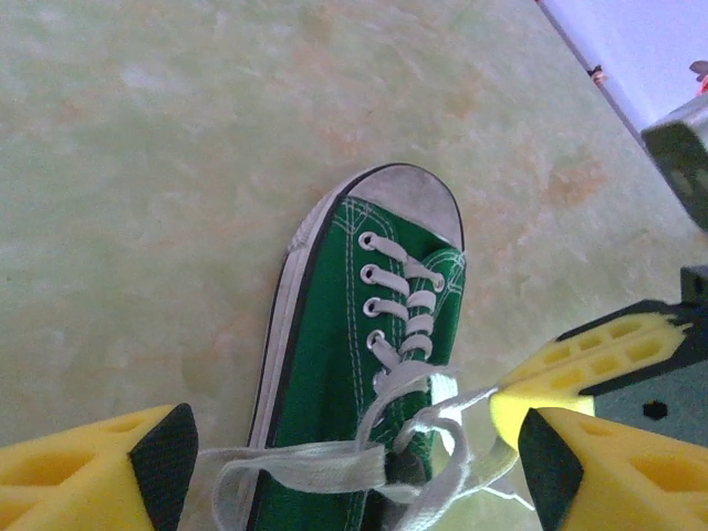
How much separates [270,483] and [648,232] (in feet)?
1.632

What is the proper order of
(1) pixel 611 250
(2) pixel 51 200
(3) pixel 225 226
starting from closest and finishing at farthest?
(2) pixel 51 200, (3) pixel 225 226, (1) pixel 611 250

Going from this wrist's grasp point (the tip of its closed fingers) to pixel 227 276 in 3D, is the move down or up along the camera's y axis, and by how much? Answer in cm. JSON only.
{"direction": "up", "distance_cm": 2.5}

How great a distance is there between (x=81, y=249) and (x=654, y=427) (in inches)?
8.07

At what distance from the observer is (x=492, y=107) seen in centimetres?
41.5

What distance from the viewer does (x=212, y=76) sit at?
24.8cm

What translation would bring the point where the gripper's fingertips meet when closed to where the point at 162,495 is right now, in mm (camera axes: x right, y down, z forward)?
(-38, 14, -13)

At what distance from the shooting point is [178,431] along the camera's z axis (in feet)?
0.292

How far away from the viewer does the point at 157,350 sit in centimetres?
16.9

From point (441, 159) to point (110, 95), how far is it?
22.1cm

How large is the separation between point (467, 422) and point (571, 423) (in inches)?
6.35

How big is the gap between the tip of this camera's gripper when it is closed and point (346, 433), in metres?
0.073

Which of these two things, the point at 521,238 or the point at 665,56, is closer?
the point at 521,238

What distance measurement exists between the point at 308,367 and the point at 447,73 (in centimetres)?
33.3

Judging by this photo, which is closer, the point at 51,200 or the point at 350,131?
the point at 51,200

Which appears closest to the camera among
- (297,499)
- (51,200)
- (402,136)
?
(297,499)

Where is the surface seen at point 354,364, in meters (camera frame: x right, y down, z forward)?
(0.000, 0.040, 0.173)

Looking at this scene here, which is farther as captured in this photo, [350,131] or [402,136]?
[402,136]

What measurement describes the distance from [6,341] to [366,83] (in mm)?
272

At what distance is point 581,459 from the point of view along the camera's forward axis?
0.073m

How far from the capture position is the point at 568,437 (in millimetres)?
77

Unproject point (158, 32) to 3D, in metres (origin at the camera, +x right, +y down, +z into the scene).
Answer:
(-0.110, -0.131, 0.243)

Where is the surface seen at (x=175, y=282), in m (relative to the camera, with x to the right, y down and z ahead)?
(-0.076, 0.007, 0.185)

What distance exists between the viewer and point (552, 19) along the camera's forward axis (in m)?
0.697

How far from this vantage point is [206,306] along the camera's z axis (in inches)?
7.36

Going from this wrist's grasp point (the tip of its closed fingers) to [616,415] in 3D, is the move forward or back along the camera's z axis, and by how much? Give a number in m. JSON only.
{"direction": "forward", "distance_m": 0.026}

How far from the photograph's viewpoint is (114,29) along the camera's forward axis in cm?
22.8
